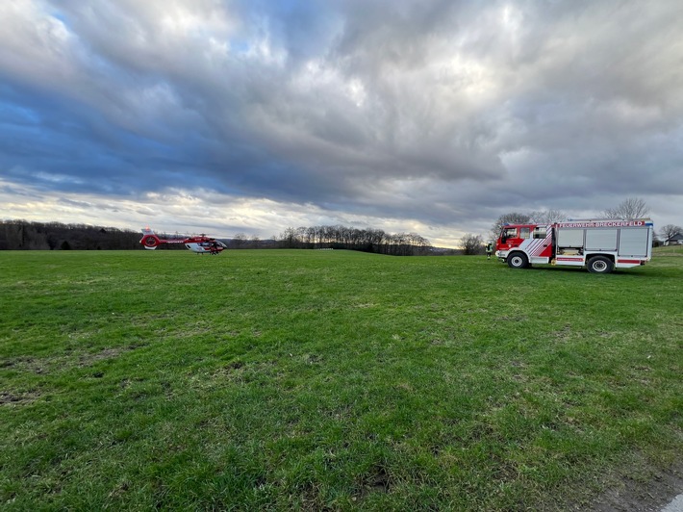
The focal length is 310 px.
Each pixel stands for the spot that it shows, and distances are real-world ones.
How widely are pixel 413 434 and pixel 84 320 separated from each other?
8258mm

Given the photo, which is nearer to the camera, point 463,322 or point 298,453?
point 298,453

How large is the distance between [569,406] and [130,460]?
15.1 feet

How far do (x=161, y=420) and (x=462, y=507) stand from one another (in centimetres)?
299

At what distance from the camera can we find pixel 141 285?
12578 millimetres

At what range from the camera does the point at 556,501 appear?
2.31m

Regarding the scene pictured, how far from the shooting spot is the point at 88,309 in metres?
8.57

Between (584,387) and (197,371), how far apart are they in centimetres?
543

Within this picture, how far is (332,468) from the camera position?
261cm

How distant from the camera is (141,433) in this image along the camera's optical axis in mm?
3055

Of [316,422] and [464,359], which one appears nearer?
[316,422]

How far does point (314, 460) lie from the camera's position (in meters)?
2.67

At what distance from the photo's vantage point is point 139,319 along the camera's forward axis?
25.6ft

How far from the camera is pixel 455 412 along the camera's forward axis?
3434mm

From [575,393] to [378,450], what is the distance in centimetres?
289

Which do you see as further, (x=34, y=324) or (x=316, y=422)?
(x=34, y=324)

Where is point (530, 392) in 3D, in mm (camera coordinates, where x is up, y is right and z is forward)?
(-1752, 2433, 3953)

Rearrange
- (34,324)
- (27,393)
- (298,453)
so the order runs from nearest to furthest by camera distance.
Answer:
1. (298,453)
2. (27,393)
3. (34,324)

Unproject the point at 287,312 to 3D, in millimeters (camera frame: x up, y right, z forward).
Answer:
(-1573, -1519, 8586)

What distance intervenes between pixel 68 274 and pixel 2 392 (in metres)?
14.3

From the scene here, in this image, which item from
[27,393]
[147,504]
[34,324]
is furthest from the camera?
[34,324]

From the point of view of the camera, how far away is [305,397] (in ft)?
12.3

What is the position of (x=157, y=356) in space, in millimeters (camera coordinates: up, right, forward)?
(-1701, -3118, 5199)
